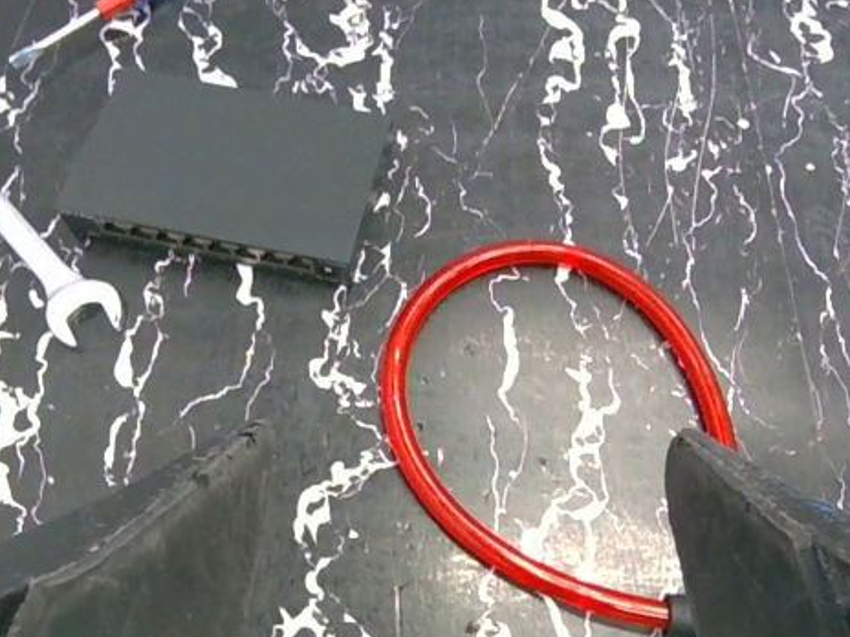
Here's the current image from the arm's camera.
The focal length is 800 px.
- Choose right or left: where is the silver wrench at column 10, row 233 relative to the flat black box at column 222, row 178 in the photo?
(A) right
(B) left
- B
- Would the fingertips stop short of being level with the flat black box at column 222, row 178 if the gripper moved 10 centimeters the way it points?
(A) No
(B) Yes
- B
